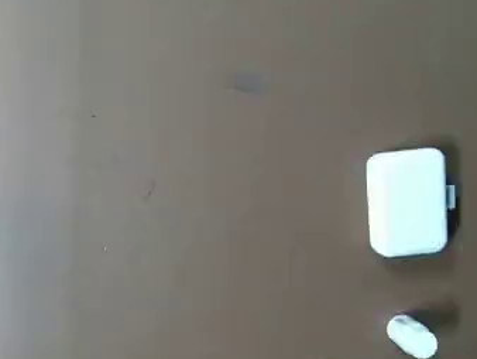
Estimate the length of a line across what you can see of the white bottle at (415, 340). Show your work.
True span ~ 5.9 cm
Edge pixels: (390, 319), (433, 354)
Apparent span = sqrt((433 - 390)**2 + (354 - 319)**2) = 55 px
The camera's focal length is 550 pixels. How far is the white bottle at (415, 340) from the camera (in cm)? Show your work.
Distance = focal length * true span / apparent span = 550 * 5.9 / 55 = 59.0 cm
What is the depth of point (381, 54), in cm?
56.4
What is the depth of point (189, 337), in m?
0.609
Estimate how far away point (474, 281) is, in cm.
60.1
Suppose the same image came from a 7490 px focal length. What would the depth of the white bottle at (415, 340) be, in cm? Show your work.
Distance = focal length * true span / apparent span = 7490 * 5.9 / 55 = 803.5 cm
